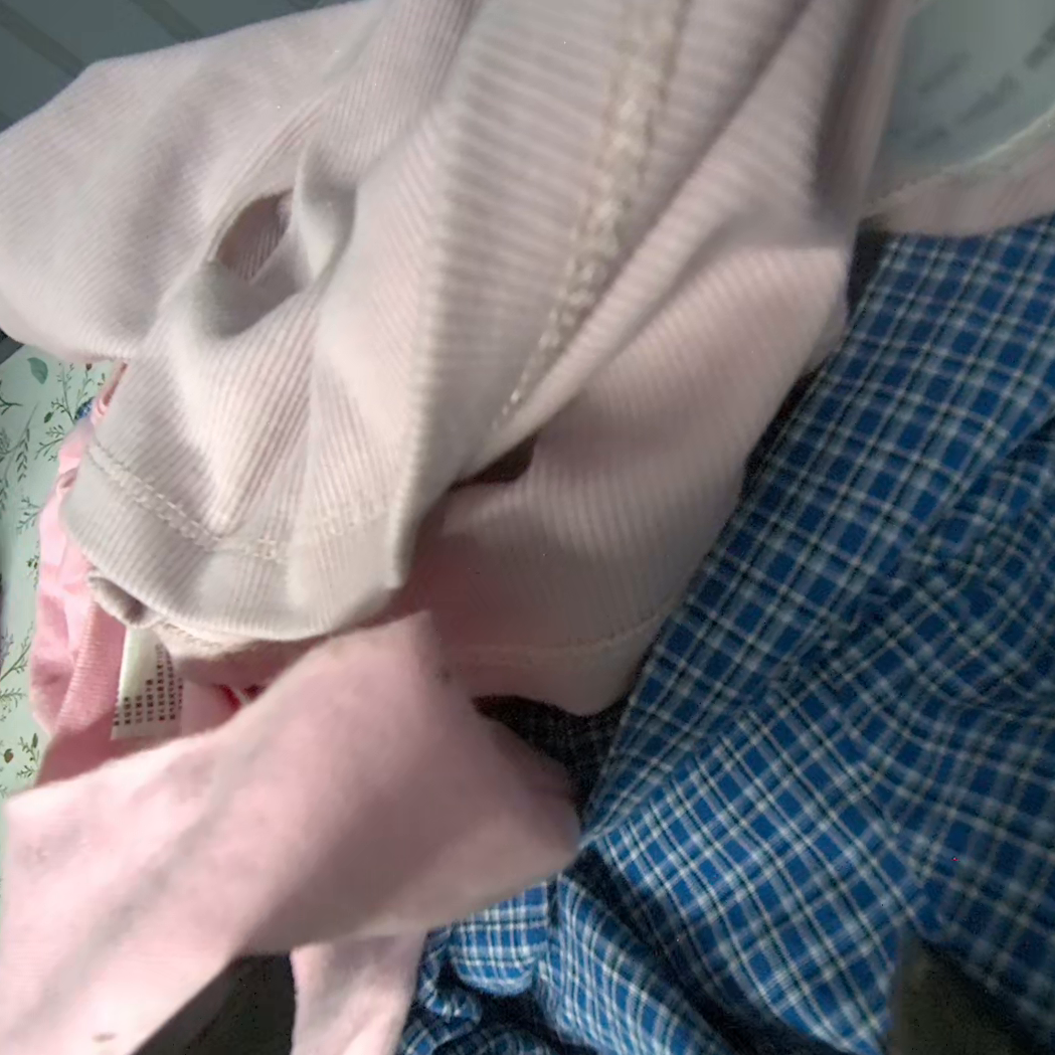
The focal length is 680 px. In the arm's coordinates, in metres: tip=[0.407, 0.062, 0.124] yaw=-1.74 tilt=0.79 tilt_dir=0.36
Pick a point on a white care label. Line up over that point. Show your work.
White care label: pixel (1001, 60)
Where the gripper would land: (694, 907)
Offset right in the picture: about 0.060 m
Offset up in the picture: about 0.110 m
Picture right, in the arm's axes = (cos(yaw), sin(yaw)) = (cos(-1.74), sin(-1.74)) = (-0.168, -0.986)
Picture up, in the arm's axes = (-sin(yaw), cos(yaw)) = (0.986, -0.168)
Move = offset right * picture right + offset up * picture up = 0.060 * (-0.168, -0.986) + 0.110 * (0.986, -0.168) = (0.098, -0.078) m
Target = tip + move = (0.407, 0.062) + (0.098, -0.078) = (0.505, -0.016) m
Length of the move = sqrt(0.098^2 + (-0.078)^2) = 0.125 m
Lined up already (within 0.02 m)? 0.125 >= 0.02, so no
